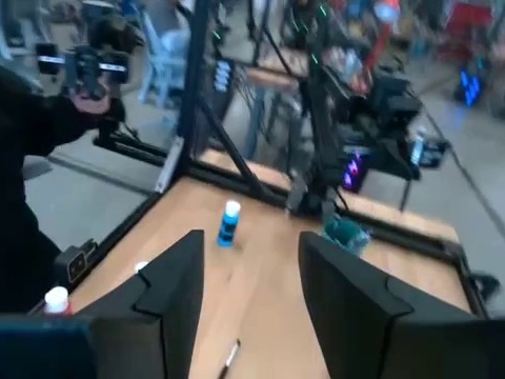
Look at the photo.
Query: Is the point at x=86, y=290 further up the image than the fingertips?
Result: No.
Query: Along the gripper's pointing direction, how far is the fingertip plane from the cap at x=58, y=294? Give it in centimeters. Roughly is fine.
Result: 28 centimeters.
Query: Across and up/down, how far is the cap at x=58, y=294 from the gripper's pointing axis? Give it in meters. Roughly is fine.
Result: Go 0.23 meters to the left and 0.24 meters down.
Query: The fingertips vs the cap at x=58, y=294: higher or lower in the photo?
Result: The fingertips are higher in the photo.
